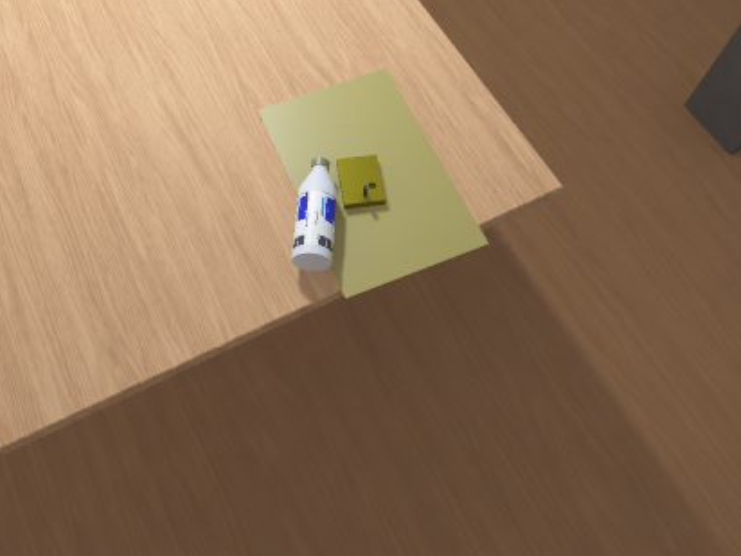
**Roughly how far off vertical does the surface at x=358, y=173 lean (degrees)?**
90

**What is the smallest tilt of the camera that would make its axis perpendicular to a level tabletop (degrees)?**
25

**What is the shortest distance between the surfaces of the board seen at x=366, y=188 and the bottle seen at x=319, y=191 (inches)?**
0.5

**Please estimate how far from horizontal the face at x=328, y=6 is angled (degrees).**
0

